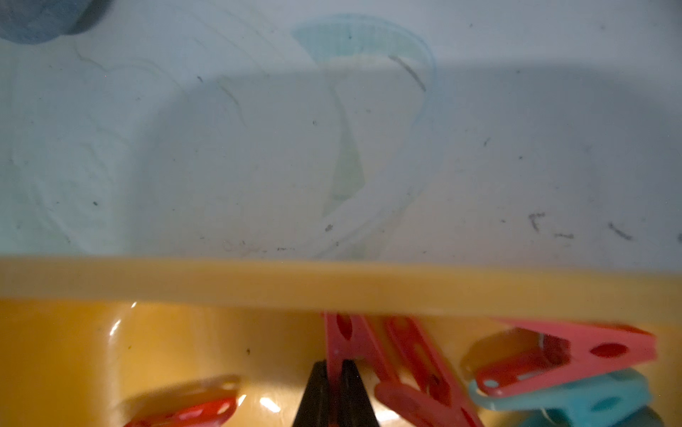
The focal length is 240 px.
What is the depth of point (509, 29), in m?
0.087
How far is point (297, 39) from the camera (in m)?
0.092
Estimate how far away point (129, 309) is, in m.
0.104
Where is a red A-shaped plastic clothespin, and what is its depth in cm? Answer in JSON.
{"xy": [427, 404], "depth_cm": 9.0}
